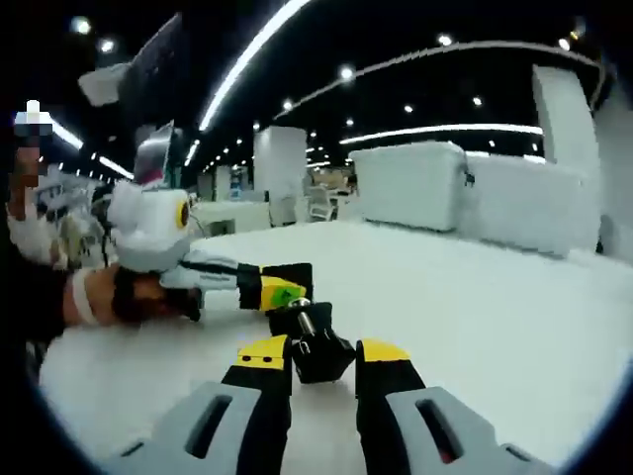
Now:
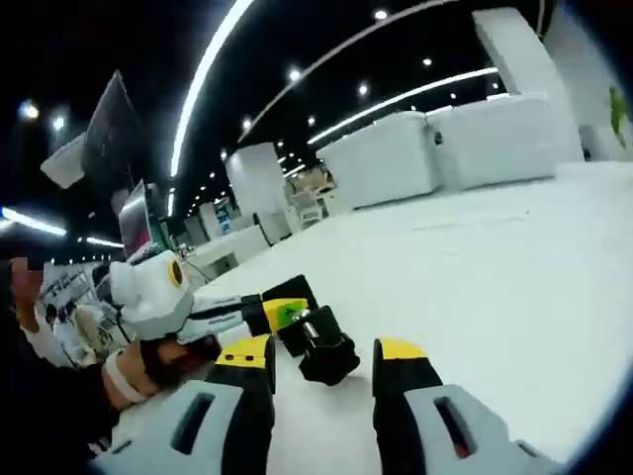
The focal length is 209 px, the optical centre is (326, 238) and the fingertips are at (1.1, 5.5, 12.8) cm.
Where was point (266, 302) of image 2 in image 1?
[265, 277]
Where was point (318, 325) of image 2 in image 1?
[316, 318]
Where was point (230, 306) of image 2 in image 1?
[227, 268]
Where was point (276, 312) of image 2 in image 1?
[273, 290]
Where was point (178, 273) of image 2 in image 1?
[185, 215]
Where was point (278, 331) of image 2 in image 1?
[269, 310]
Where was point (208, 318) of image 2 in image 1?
[200, 271]
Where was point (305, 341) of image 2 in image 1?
[297, 331]
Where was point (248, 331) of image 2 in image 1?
[238, 299]
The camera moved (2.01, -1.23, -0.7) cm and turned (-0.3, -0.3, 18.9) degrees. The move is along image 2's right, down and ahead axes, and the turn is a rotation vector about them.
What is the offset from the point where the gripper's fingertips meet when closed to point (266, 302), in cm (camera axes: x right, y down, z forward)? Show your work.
Match in image 1: (265, 277)
Lens distortion: too large to triangulate
Estimated depth ≈ 19.0 cm
Right of the camera ≈ -5.8 cm
Down from the camera ≈ 6.2 cm
Offset = (right, down, depth) − fingertips = (-5.8, 6.2, 19.0) − (1.1, 5.5, 12.8) = (-6.9, 0.7, 6.2) cm
Would the fingertips close on that exact spot? no
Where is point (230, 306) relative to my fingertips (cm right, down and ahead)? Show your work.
Match in image 1: (227, 268)
Lens distortion: too large to triangulate
Estimated depth ≈ 19.0 cm
Right of the camera ≈ -9.8 cm
Down from the camera ≈ 6.9 cm
Offset = (right, down, depth) − fingertips = (-9.8, 6.9, 19.0) − (1.1, 5.5, 12.8) = (-10.9, 1.4, 6.2) cm
Would the fingertips close on that exact spot? no
